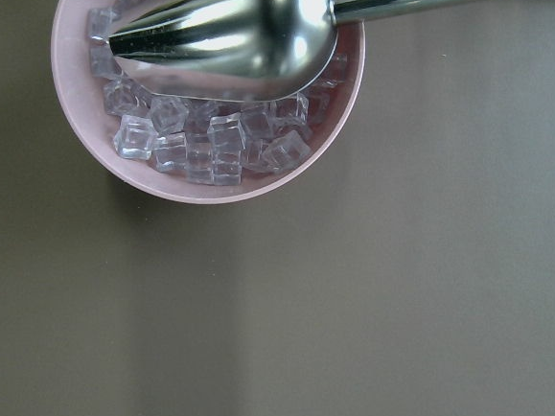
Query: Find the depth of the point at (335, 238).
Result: Its depth is about 14.6 in.
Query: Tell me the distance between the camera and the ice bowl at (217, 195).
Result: It's 11.6 in away.
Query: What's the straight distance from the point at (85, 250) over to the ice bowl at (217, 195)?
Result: Just about 6.1 in.
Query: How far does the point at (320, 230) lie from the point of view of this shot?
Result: Its depth is about 14.7 in.
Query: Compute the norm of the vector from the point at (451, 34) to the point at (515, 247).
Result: Looks like 7.4 in.
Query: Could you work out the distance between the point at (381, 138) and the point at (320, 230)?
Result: About 3.7 in, straight-line.
